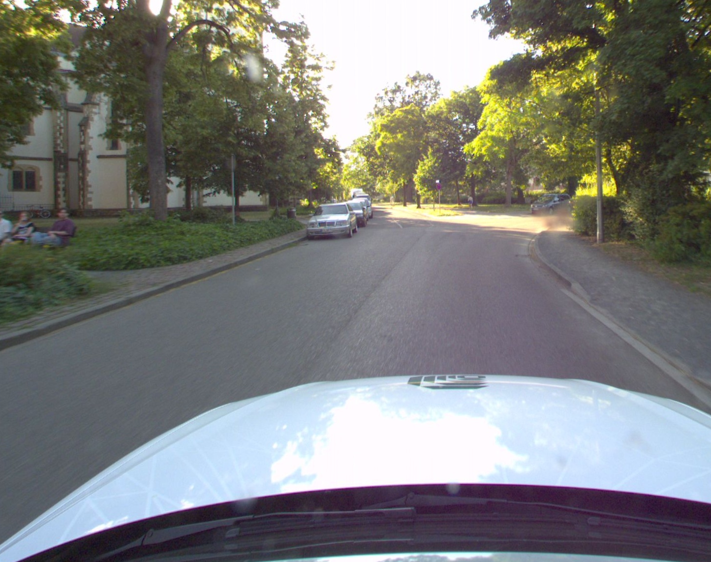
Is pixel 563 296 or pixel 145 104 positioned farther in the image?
pixel 145 104

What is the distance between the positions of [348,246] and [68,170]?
38136 millimetres

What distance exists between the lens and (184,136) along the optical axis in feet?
72.7

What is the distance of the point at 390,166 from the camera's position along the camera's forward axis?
64704 millimetres

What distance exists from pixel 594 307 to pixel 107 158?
43335 mm

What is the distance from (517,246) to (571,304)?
8346 mm

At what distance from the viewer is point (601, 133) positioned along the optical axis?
9118 millimetres

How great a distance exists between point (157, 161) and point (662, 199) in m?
14.2

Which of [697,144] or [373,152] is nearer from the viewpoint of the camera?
[697,144]

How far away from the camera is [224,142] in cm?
2261

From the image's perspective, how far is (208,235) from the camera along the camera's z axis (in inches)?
593

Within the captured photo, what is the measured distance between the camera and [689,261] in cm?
791

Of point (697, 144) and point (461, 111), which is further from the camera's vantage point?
point (461, 111)

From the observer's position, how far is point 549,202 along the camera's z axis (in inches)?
1411

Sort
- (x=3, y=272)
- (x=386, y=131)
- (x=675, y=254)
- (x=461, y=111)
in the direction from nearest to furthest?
(x=3, y=272), (x=675, y=254), (x=461, y=111), (x=386, y=131)

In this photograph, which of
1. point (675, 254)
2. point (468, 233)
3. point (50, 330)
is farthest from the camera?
point (468, 233)

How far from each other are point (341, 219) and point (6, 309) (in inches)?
520

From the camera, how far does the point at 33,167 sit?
143ft

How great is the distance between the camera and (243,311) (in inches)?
284

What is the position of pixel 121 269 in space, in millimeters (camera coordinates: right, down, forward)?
(-4813, -347, 11279)

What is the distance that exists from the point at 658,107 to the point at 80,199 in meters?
43.2

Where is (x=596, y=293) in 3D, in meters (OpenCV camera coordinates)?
(3.77, 0.21, 7.07)

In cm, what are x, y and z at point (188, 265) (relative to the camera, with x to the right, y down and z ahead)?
(-374, -45, 1204)
